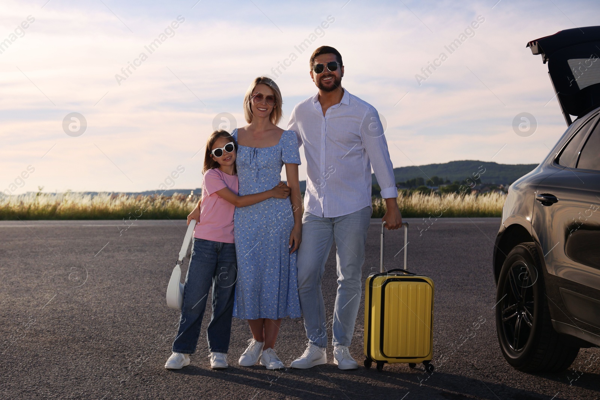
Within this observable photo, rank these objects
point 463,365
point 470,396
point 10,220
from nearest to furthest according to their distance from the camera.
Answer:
point 470,396
point 463,365
point 10,220

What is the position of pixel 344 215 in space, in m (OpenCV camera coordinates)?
(0.33, 0.11, 4.26)

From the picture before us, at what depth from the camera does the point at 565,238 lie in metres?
3.43

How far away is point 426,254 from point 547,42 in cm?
599

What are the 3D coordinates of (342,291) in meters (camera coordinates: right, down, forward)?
(0.31, 0.68, 4.25)

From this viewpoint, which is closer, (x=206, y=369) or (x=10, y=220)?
(x=206, y=369)

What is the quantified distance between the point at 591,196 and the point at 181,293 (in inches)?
107

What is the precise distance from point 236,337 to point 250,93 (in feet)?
6.77

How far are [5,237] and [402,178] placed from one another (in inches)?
2176

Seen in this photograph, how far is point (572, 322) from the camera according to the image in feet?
11.0

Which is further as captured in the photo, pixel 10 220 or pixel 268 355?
pixel 10 220

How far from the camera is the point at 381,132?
4293mm

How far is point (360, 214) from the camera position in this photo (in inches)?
168

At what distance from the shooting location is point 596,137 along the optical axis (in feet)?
11.8

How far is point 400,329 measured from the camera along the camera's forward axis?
3906 mm

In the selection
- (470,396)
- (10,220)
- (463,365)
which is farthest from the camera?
(10,220)

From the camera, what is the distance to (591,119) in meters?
3.78

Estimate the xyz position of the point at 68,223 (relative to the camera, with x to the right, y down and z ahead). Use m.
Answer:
(-6.30, 0.63, 15.55)

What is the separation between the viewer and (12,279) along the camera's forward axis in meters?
7.40

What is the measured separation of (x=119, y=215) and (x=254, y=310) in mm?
16004

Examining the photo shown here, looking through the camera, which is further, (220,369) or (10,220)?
(10,220)

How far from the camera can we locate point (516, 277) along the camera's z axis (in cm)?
409

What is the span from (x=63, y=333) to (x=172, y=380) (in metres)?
1.66
